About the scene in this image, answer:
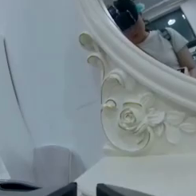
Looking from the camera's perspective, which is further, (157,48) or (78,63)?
(78,63)

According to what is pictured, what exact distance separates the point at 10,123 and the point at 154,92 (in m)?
0.902

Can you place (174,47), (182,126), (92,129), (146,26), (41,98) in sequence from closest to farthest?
(182,126) → (174,47) → (146,26) → (92,129) → (41,98)

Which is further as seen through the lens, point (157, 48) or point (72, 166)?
point (72, 166)

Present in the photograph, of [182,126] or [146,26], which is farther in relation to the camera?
[146,26]

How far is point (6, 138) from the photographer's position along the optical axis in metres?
0.661

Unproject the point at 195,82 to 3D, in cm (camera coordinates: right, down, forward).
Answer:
(15.5, -3.1, 16.9)

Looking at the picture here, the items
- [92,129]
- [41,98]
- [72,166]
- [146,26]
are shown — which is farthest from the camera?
[41,98]

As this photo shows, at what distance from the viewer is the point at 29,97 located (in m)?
0.672

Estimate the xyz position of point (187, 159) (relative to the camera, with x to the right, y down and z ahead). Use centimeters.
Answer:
(16.7, 10.3, 17.4)

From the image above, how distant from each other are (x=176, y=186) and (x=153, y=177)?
46 mm

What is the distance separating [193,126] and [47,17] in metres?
0.606

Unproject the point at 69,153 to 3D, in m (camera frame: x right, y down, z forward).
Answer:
(-0.122, 0.230, 0.457)

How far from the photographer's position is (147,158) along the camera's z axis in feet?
0.755

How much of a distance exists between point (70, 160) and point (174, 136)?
406 mm

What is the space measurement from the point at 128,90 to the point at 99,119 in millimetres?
148

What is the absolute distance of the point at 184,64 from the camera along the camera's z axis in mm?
202

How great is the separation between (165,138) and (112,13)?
0.961 ft

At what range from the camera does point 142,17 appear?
24.3 centimetres

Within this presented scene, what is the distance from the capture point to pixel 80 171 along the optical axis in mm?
441

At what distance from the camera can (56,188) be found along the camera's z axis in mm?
76

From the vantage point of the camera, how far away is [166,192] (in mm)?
120

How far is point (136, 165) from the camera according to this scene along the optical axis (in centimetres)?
22.0
